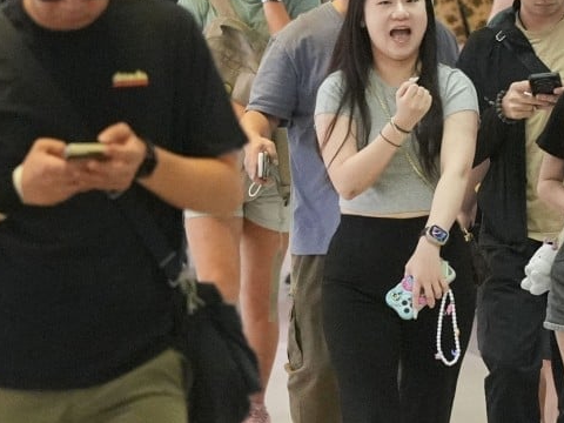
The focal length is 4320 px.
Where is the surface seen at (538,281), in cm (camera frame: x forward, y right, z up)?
(1190, 71, -19)

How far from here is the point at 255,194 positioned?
14.5 m

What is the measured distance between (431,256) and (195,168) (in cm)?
332

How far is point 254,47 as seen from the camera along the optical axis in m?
14.8

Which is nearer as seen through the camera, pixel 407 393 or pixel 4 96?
pixel 4 96

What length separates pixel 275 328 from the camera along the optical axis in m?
15.2

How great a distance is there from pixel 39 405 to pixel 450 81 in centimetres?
396

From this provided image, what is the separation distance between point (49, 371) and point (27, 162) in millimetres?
561

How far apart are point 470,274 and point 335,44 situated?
0.96 m

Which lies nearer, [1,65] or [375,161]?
[1,65]

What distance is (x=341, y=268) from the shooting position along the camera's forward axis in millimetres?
11379

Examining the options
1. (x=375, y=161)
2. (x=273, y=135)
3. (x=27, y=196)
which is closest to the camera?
(x=27, y=196)

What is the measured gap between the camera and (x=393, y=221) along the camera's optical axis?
37.7 ft

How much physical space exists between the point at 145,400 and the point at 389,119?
3.69 metres

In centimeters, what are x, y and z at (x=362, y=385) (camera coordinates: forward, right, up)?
(1130, 21, -46)

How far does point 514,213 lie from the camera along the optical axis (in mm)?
12246

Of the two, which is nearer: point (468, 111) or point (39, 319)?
point (39, 319)

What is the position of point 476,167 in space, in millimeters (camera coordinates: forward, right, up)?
(12332, 555, 126)

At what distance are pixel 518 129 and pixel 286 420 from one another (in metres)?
4.29

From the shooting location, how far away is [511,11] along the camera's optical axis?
12.6 metres

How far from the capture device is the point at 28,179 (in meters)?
7.42

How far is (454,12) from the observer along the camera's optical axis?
1651 cm

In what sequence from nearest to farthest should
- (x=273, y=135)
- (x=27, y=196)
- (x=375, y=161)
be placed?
(x=27, y=196) < (x=375, y=161) < (x=273, y=135)
